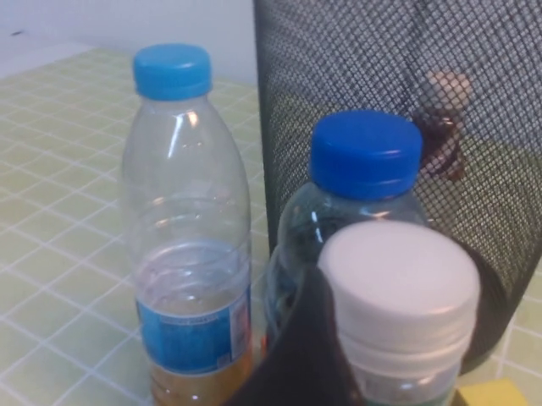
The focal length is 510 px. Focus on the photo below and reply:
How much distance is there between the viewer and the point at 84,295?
0.403m

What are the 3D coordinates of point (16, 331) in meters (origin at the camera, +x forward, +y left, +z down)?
(0.377, 0.184, 0.085)

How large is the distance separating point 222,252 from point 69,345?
18.5cm

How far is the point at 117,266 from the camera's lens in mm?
430

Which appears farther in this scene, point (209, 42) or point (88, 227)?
point (209, 42)

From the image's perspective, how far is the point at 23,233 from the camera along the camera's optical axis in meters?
0.469

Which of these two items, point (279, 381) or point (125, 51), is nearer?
point (279, 381)

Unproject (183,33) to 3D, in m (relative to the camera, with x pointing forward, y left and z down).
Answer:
(0.802, 0.134, -0.281)

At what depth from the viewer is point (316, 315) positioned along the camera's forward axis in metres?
0.089

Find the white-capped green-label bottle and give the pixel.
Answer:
(398, 288)

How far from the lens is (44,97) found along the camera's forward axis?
75.1cm

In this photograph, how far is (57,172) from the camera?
1.838 ft

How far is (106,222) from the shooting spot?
482 millimetres

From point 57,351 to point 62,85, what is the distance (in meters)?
0.555

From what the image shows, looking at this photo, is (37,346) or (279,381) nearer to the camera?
(279,381)

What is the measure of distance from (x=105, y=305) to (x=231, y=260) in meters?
0.188

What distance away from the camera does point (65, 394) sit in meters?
0.330

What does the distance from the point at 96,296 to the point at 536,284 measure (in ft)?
1.140
